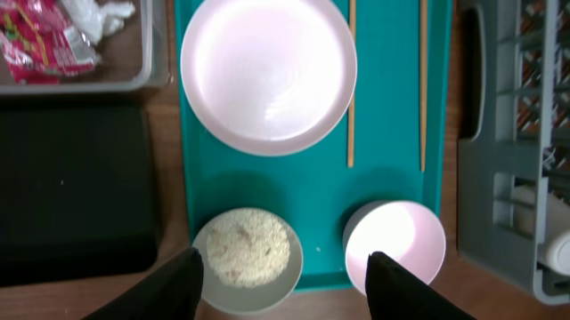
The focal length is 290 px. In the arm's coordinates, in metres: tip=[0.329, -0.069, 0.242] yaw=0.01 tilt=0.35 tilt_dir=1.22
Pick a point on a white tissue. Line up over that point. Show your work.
White tissue: pixel (98, 20)
Spot straight below the gripper: (258, 163)
Offset right in the image ≈ -0.150 m
Offset up in the image ≈ 0.142 m
Image right, in the arm's axes = (cos(yaw), sin(yaw)) = (cos(0.01), sin(0.01)) = (1.000, 0.010)
Image up, in the arm's axes = (-sin(yaw), cos(yaw)) = (-0.010, 1.000)
Move = offset right × image right + offset up × image up = -0.150 × (1.000, 0.010) + 0.142 × (-0.010, 1.000) = (-0.151, 0.140) m
New position = tip + move = (0.329, -0.069) + (-0.151, 0.140) = (0.178, 0.071) m
Distance to move = √((-0.151)² + 0.140²) = 0.206 m
Lined up to begin with (within 0.02 m)? 0.206 ≥ 0.02, so no
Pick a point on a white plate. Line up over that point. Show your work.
White plate: pixel (268, 59)
Spot straight below the gripper: (258, 163)
Offset right in the image ≈ 0.012 m
Offset up in the image ≈ 0.117 m
Image right, in the arm's axes = (cos(yaw), sin(yaw)) = (cos(0.01), sin(0.01)) = (1.000, 0.010)
Image up, in the arm's axes = (-sin(yaw), cos(yaw)) = (-0.010, 1.000)
Move = offset right × image right + offset up × image up = 0.012 × (1.000, 0.010) + 0.117 × (-0.010, 1.000) = (0.011, 0.117) m
New position = tip + move = (0.329, -0.069) + (0.011, 0.117) = (0.340, 0.048) m
Distance to move = √(0.011² + 0.117²) = 0.118 m
Lined up to begin with (within 0.02 m)? 0.118 ≥ 0.02, so no
